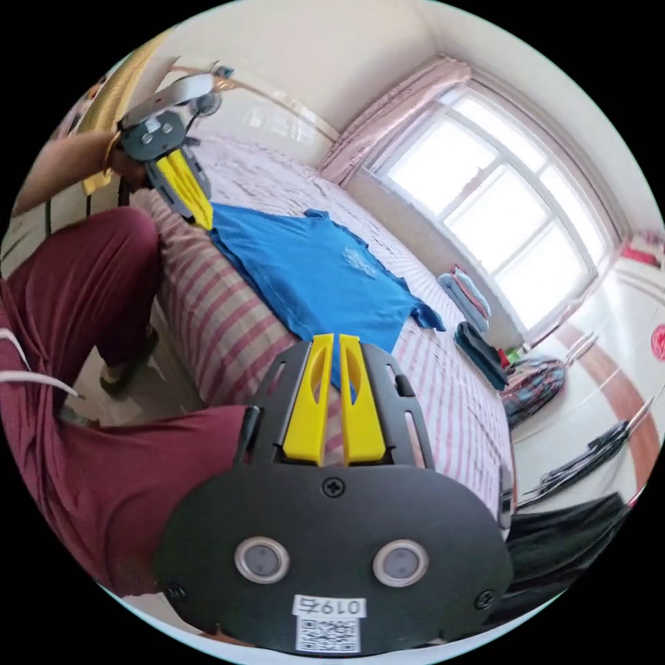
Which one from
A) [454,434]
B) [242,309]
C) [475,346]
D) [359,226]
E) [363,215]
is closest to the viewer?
[242,309]

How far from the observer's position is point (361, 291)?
60.3 centimetres

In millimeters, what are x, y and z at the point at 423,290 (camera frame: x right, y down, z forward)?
(600, -322, 1224)

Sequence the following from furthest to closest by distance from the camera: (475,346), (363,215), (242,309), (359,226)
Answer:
(363,215) > (359,226) > (475,346) > (242,309)

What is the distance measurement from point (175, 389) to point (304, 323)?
868 mm

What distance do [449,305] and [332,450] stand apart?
1.64 m

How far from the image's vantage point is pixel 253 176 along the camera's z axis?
2.602ft

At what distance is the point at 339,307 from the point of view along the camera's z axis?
47.1 centimetres

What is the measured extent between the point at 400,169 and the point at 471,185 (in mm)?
1111

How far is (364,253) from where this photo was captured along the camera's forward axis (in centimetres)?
88.6

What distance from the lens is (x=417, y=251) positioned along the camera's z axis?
2.42 meters

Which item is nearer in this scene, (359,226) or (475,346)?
(475,346)

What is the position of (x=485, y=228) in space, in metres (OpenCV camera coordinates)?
(2.188, -1.580, 2.062)

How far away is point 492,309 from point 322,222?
2617mm

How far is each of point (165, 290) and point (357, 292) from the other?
541mm

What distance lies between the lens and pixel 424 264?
2436mm

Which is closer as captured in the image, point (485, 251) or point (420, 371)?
point (420, 371)

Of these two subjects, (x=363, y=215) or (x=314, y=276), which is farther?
(x=363, y=215)

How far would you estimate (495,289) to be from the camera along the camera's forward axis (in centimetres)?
211.0

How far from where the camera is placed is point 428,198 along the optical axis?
2.28m

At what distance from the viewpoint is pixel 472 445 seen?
44.7cm

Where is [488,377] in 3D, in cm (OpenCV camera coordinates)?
(86.5, 22.0, 88.5)

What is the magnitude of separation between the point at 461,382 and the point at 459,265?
228.6 cm
